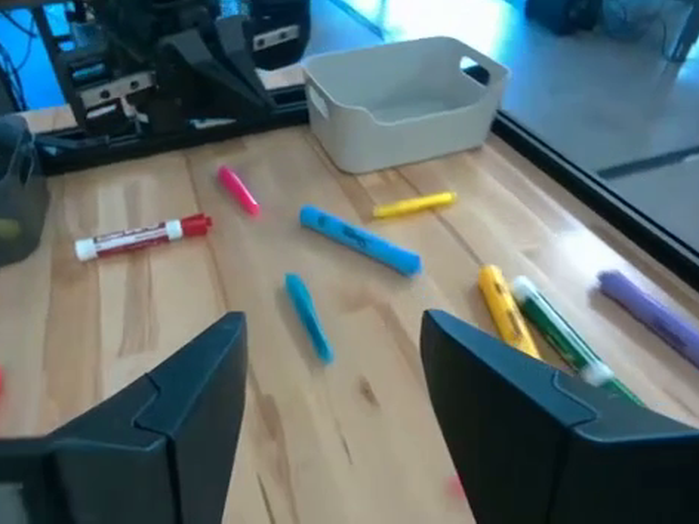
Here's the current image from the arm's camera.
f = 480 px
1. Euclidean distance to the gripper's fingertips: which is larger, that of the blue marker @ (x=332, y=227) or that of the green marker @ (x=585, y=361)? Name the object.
blue marker
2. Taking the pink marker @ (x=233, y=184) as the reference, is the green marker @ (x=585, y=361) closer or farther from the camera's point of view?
closer
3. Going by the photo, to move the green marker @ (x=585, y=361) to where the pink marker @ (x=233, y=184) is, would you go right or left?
left
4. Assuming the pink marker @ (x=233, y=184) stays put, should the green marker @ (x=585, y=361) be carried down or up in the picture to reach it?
up
